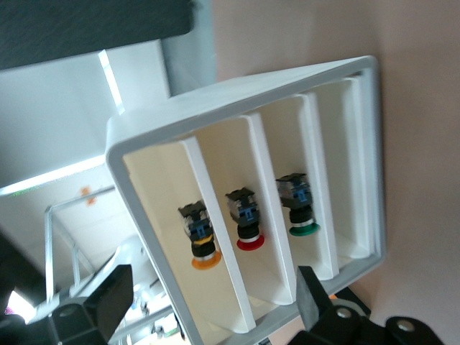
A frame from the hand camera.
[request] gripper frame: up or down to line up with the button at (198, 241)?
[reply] For pointing at the button at (198, 241), the required vertical shift in the end effector's frame is down.
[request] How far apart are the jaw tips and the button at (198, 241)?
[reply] From the end effector fingertips to the button at (198, 241) it is 16.4 centimeters.
